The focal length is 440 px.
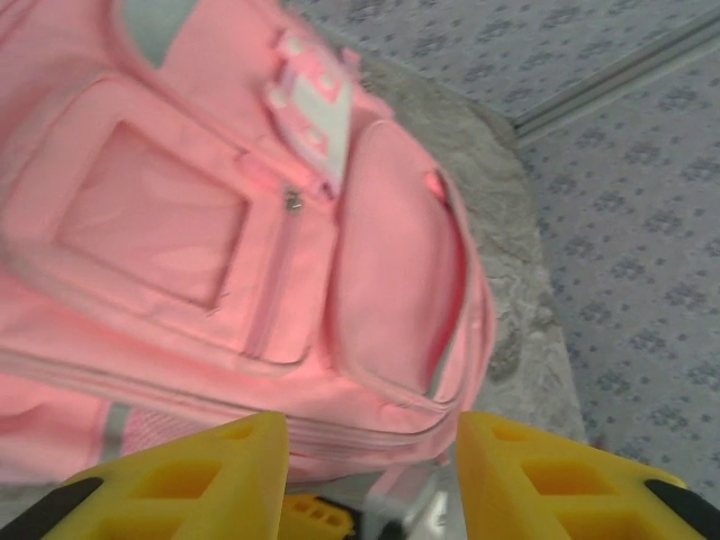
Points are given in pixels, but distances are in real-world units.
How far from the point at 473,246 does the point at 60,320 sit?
33.5 centimetres

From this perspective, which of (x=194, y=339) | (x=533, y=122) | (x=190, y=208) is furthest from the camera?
(x=533, y=122)

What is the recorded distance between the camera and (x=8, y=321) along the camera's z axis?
169 millimetres

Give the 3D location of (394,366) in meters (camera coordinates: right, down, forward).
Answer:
(0.019, 0.064, 0.294)

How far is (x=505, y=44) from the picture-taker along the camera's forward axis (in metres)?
0.62

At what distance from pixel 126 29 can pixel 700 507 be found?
0.909ft

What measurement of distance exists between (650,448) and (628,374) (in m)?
0.11

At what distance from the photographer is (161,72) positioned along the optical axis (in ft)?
0.75

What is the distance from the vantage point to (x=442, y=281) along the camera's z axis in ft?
1.18

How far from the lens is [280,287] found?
0.801ft

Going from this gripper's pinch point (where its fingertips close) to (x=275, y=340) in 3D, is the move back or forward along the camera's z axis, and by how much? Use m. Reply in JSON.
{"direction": "forward", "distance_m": 0.137}

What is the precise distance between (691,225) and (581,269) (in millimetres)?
170

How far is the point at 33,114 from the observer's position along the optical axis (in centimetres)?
18.1

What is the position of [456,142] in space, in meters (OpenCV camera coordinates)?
(0.131, -0.186, 0.639)

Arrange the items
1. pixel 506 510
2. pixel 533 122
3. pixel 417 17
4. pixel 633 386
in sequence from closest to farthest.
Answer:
pixel 506 510 → pixel 417 17 → pixel 633 386 → pixel 533 122

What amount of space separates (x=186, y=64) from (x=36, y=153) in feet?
0.34

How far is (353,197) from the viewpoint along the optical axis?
310 mm

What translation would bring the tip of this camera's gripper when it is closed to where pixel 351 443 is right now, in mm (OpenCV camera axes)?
(-10, 73, 182)

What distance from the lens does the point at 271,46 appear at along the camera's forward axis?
299mm

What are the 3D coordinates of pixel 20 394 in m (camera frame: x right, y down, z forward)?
(-0.152, 0.055, 0.193)

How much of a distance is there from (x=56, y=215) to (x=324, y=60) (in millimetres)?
224

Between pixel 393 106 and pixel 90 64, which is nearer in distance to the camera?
pixel 90 64

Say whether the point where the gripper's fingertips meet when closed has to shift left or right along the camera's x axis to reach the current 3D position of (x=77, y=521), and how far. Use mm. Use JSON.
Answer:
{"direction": "left", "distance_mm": 37}

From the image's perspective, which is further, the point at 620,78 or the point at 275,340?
the point at 620,78

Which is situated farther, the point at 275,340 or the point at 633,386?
the point at 633,386

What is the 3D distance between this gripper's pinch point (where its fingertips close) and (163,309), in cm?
14.5

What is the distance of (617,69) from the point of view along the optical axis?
0.70 metres
